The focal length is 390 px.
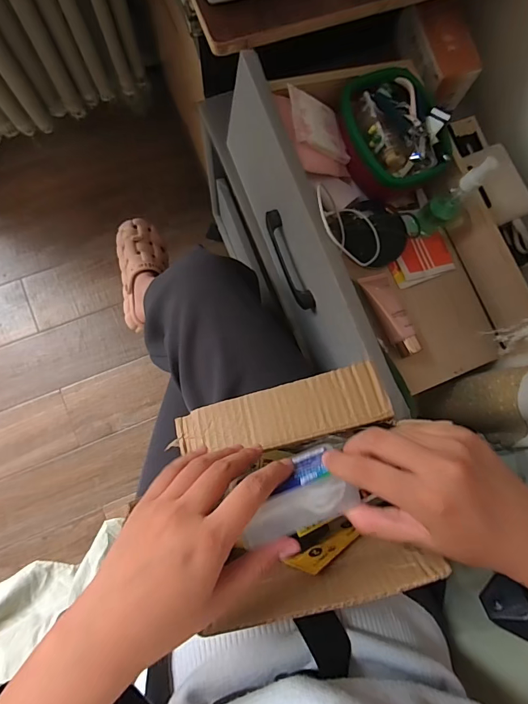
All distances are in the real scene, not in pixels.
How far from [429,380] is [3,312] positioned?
986mm

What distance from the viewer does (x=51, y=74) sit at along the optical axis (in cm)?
77.1

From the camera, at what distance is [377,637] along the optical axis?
30.3cm

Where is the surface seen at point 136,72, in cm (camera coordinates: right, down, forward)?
(-28.5, -62.3, 86.6)

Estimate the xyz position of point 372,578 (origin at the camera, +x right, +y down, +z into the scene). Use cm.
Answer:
(7.5, 15.6, 26.7)

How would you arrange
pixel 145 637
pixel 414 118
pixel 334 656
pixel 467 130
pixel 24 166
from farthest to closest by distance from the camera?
pixel 24 166 > pixel 467 130 > pixel 414 118 > pixel 334 656 > pixel 145 637

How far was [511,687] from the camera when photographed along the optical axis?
372 mm

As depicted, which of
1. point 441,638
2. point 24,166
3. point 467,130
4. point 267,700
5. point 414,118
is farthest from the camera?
point 24,166

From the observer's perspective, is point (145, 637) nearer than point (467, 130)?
Yes

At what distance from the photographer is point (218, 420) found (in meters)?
0.32

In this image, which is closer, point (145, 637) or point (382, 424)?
point (145, 637)

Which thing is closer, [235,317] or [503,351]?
[235,317]

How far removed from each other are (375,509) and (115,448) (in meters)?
0.83

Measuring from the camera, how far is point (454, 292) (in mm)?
555

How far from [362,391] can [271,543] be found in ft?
0.43

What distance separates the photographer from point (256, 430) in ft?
1.01

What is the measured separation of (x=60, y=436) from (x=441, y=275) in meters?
0.88

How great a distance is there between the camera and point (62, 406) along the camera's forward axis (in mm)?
939

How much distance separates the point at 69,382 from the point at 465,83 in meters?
0.97

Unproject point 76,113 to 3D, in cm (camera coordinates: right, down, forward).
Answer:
(-41.3, -52.4, 85.3)

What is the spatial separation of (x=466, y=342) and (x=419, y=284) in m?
0.10

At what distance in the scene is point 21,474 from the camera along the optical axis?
906 millimetres

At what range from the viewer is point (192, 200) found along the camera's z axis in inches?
41.45
